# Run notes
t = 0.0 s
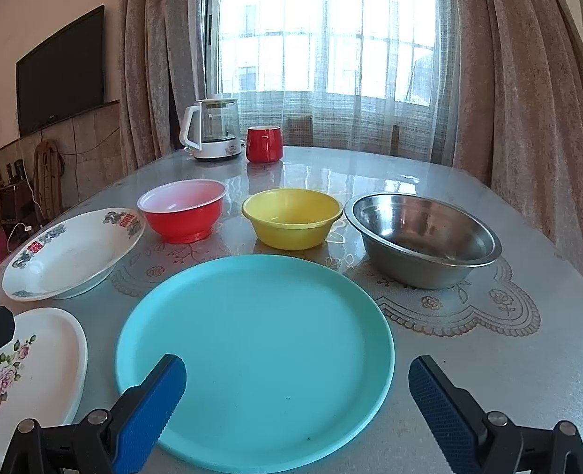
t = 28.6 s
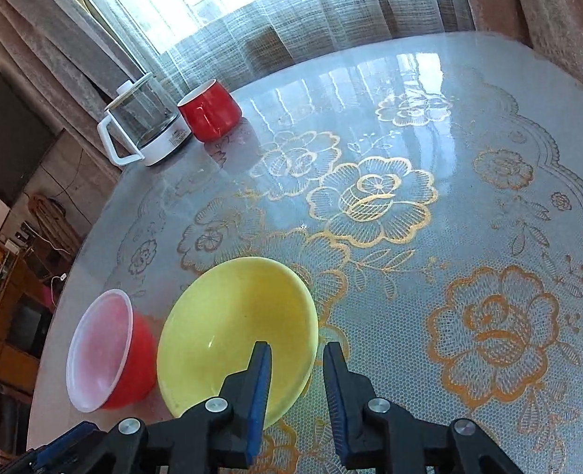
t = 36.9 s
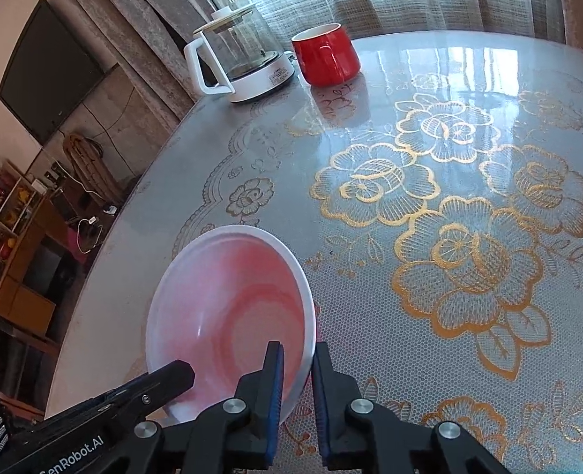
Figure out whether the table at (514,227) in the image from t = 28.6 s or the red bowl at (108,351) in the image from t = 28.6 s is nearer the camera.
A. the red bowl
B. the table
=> B
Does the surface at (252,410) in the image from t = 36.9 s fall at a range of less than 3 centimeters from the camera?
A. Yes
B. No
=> B
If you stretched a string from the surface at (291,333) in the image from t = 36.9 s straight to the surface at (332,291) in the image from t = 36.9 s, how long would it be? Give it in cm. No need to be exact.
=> 5 centimeters
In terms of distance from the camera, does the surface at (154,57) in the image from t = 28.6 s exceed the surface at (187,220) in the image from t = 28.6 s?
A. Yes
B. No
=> A
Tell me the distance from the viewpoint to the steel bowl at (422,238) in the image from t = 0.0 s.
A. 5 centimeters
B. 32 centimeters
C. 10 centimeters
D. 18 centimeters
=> B
